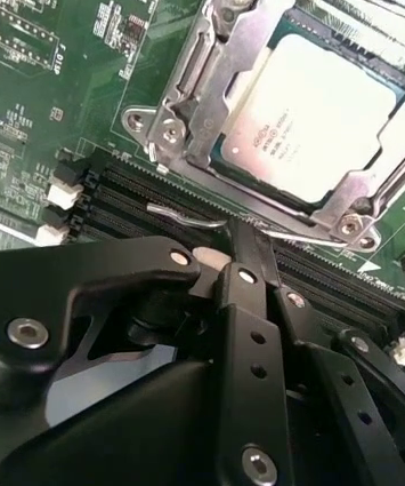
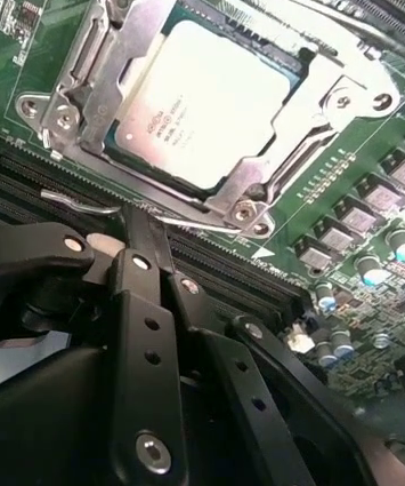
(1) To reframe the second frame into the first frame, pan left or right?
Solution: left
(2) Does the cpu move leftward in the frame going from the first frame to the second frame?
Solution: yes
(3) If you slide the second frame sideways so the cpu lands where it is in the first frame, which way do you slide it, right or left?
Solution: right
